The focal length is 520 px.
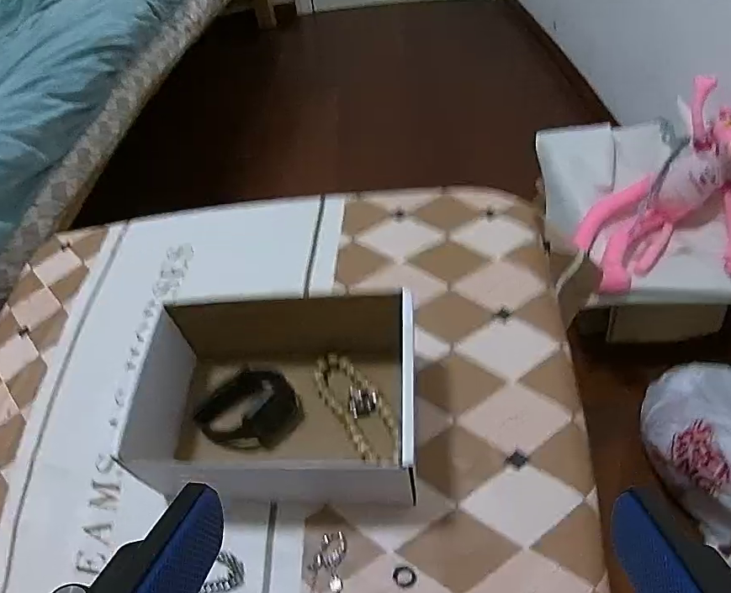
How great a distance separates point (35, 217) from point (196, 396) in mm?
459

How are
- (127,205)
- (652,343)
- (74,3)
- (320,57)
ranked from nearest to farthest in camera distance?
(652,343)
(74,3)
(127,205)
(320,57)

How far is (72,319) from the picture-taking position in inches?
17.92

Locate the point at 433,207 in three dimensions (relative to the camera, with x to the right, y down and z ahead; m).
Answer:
(0.063, -0.084, 0.484)

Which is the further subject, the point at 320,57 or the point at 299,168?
the point at 320,57

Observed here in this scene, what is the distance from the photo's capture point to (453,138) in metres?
1.352

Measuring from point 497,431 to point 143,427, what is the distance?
9.30 inches

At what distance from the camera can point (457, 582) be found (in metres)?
0.269

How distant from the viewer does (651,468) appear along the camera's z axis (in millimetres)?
700

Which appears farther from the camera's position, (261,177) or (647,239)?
(261,177)

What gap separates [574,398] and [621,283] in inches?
14.30

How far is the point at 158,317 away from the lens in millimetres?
342

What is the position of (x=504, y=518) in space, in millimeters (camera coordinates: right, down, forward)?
(84, 137, 291)

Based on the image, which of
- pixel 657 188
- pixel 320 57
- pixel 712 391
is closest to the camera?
pixel 712 391

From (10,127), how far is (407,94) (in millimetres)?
1213

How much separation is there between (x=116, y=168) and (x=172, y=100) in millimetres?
427

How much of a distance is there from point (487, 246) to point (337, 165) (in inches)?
37.11

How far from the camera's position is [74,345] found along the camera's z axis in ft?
1.420

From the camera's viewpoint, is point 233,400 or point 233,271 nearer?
point 233,400

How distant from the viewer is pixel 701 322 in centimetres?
73.9

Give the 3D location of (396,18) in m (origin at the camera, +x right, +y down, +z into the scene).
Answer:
(0.109, -1.219, 2.035)

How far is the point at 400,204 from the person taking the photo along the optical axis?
0.493 m

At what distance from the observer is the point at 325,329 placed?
1.185ft
